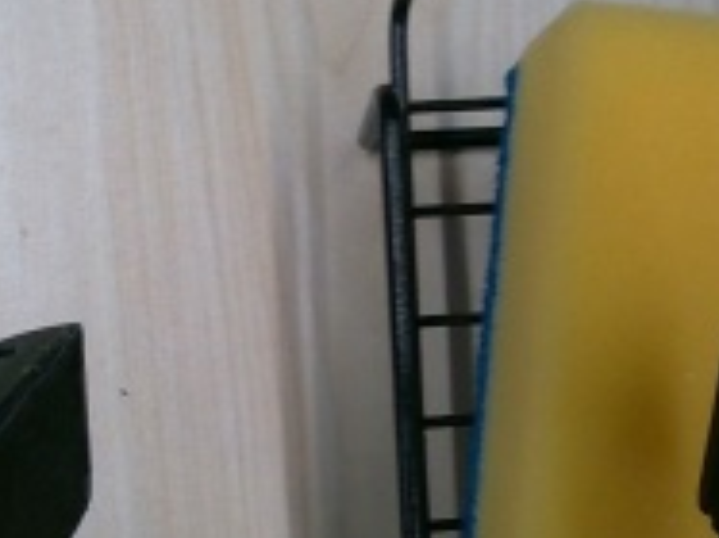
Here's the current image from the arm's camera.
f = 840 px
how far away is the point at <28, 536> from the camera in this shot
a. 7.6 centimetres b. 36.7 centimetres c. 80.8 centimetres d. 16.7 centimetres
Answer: a. 7.6 centimetres
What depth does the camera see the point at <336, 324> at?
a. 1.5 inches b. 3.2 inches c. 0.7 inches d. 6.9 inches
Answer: d. 6.9 inches
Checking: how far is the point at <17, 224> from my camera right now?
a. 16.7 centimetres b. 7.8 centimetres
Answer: a. 16.7 centimetres
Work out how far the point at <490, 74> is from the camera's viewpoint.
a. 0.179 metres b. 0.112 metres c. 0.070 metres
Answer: a. 0.179 metres
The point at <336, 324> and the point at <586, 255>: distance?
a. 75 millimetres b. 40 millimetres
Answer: a. 75 millimetres
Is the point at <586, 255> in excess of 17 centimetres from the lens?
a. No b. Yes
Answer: a. No
